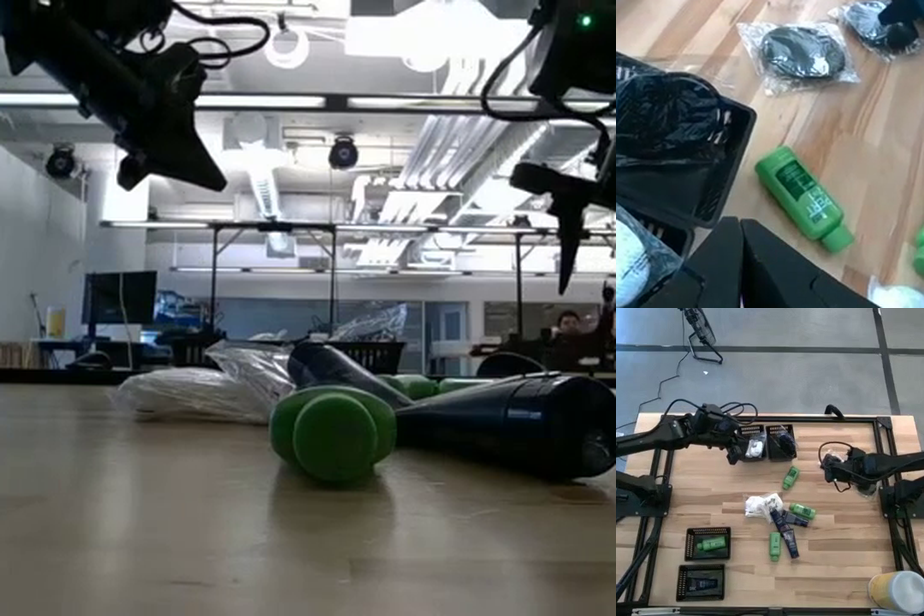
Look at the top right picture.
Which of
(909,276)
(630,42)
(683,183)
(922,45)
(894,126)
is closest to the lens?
(683,183)

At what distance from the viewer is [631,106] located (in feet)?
0.944

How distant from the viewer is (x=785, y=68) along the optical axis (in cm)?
44.8

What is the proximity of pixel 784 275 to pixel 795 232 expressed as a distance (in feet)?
0.903

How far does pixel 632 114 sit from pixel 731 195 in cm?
10.8

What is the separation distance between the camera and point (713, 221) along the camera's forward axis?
10.36 inches

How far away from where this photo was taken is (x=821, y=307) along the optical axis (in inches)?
2.44

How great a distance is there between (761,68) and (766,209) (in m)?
0.166

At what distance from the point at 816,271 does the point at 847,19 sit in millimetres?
499

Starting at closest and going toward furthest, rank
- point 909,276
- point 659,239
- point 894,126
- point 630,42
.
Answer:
point 659,239
point 909,276
point 630,42
point 894,126

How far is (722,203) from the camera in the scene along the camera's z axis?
0.277 metres

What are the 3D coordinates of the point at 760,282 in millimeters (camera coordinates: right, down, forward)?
(-2, 25, 78)

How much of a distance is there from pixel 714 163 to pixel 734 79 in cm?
11.8

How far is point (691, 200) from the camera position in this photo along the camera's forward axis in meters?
0.321

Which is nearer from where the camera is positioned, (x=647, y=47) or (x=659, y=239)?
(x=659, y=239)

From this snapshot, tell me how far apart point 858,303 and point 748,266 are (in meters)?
0.028

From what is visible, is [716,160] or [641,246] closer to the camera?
[641,246]

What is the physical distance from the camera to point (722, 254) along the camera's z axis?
8.0 centimetres

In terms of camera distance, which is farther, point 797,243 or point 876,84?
point 876,84

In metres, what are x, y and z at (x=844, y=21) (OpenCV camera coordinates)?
(0.088, -0.164, 0.531)

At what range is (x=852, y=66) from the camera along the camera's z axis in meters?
0.490

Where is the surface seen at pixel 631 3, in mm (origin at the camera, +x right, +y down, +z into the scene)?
(-153, -167, 431)

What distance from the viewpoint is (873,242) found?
0.366m
